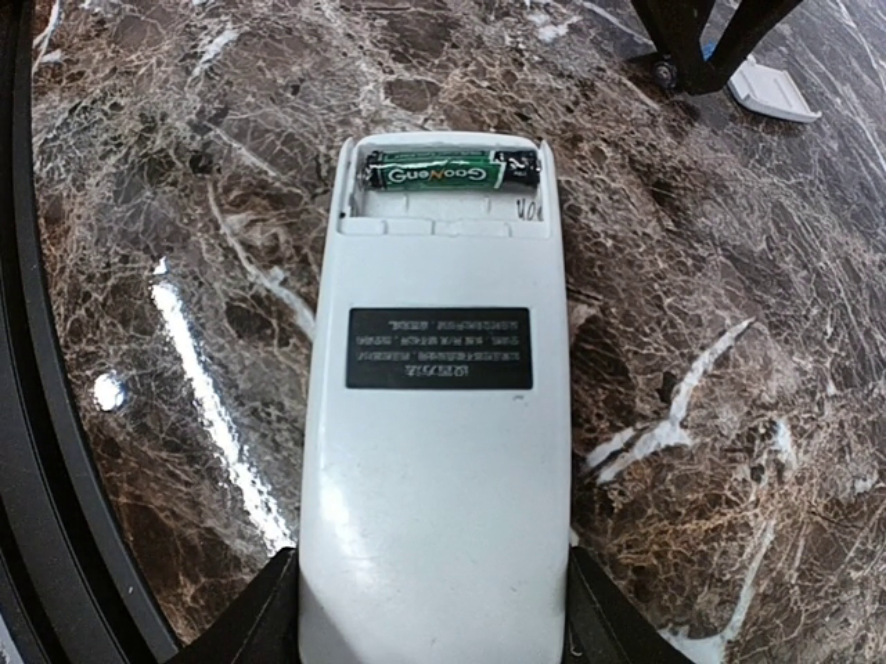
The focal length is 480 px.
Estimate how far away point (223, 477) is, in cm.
10.2
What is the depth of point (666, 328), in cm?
11.9
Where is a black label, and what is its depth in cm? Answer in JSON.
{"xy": [402, 349], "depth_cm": 9.5}
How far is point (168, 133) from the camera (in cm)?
12.9
